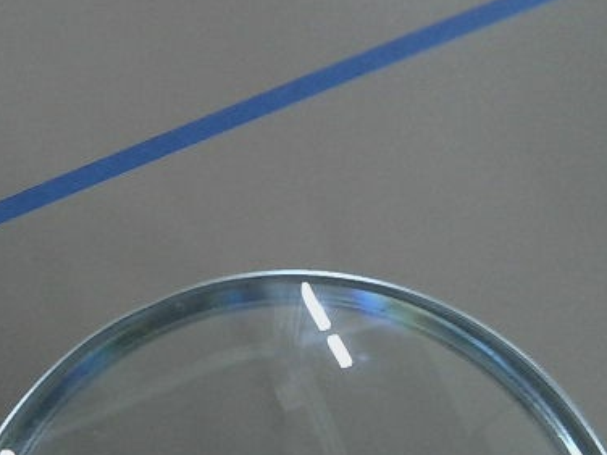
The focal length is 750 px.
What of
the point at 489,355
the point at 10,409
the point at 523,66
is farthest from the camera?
the point at 523,66

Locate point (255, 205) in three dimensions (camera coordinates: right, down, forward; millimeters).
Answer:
(-21, -10, 336)

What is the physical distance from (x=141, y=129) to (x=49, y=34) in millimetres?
62

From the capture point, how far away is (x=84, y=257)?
1.090 feet

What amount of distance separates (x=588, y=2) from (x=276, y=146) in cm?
15.0

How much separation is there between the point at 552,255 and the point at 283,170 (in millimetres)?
123

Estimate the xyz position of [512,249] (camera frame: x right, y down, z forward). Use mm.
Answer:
(91, 10, 334)

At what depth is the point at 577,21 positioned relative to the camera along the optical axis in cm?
34.7

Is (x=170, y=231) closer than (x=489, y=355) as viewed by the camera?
No

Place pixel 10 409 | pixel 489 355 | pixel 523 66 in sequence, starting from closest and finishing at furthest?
pixel 489 355 < pixel 10 409 < pixel 523 66

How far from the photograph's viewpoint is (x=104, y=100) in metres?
0.34

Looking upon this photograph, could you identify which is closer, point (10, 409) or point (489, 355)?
point (489, 355)

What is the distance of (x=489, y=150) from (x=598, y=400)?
0.12m

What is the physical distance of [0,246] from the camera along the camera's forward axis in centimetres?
33.2

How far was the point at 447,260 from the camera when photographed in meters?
0.33

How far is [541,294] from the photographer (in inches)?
13.07

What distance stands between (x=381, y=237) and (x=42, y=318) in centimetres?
15.6

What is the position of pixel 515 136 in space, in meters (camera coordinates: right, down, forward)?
(0.093, -0.039, 0.341)

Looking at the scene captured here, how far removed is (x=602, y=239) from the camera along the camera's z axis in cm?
33.5

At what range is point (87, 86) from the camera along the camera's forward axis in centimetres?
34.3

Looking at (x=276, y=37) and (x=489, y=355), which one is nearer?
(x=489, y=355)

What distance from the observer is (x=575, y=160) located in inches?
13.36

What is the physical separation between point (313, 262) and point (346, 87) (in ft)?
0.26
